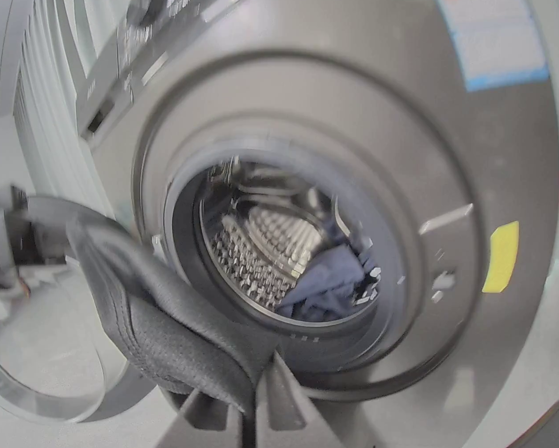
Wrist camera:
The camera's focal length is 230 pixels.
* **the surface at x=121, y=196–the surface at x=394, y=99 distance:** 39 cm
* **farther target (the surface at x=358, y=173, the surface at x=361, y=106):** the surface at x=358, y=173
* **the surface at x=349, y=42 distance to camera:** 12 cm
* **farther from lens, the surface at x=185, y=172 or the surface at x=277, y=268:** the surface at x=277, y=268
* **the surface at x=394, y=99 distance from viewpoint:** 13 cm
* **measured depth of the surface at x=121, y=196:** 32 cm
